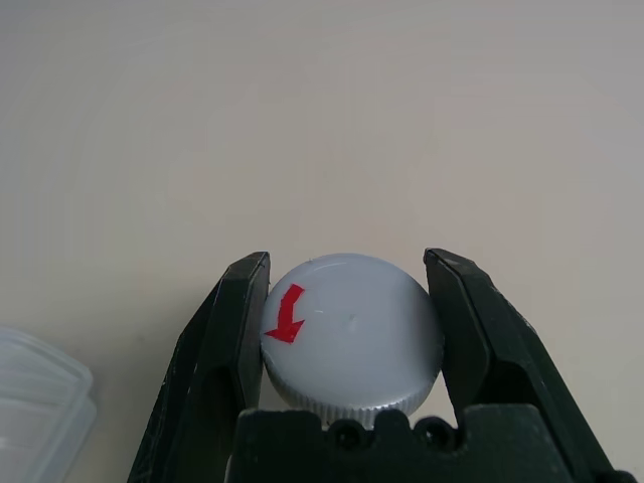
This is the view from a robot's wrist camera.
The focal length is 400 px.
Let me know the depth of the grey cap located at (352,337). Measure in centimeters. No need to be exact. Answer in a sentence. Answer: I'd say 10 cm.
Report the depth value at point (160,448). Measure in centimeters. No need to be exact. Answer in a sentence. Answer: It's roughly 6 cm from the lens.
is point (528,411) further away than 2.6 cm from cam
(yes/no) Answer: Yes.
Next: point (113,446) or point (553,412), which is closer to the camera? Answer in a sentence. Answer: It's point (553,412).
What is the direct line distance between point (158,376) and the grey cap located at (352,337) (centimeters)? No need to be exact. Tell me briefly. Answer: Somewhere around 10 cm.
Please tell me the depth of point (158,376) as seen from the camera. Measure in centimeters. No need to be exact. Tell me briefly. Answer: Approximately 16 cm.
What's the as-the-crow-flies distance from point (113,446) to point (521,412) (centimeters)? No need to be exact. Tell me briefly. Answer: Straight line: 15 cm.
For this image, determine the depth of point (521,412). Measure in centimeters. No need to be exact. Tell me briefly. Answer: Close to 6 cm.
